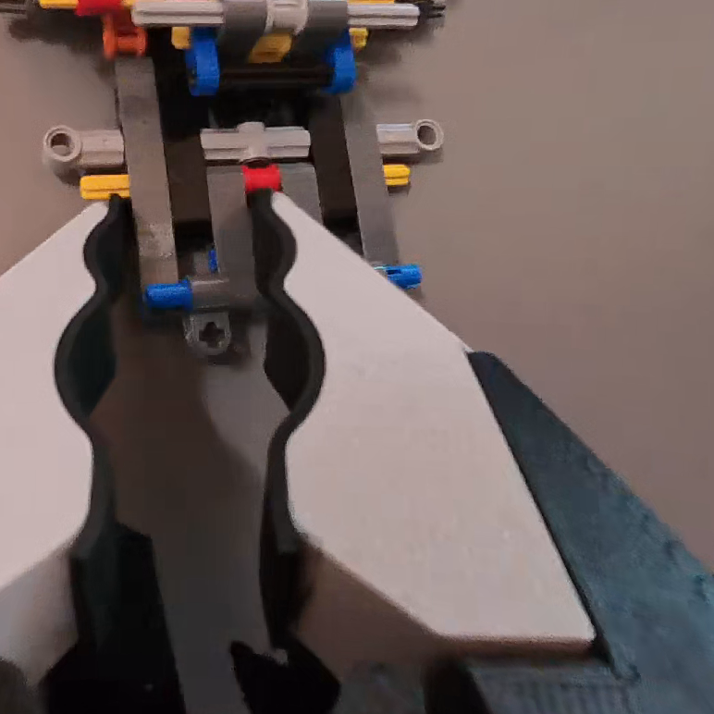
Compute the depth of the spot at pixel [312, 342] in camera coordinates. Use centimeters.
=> 9.7 centimeters.
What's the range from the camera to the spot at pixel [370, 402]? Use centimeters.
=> 9.0 centimeters.
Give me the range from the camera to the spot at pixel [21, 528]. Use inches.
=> 2.7 inches.
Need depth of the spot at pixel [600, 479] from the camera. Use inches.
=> 3.4 inches.
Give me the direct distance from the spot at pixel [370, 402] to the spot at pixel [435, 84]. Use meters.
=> 0.115 meters.
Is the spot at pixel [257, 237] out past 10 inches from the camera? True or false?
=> False.
